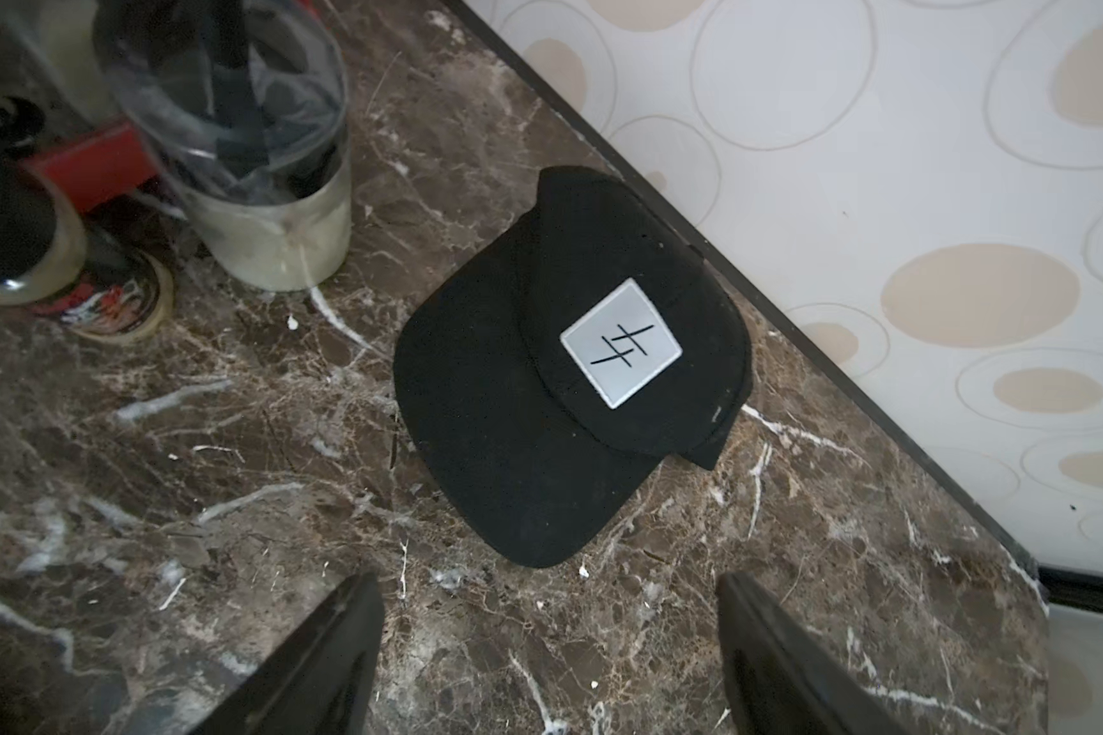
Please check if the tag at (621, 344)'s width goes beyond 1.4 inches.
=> Yes
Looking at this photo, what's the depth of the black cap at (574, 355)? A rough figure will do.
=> 9 inches
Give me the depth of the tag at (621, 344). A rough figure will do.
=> 9 inches
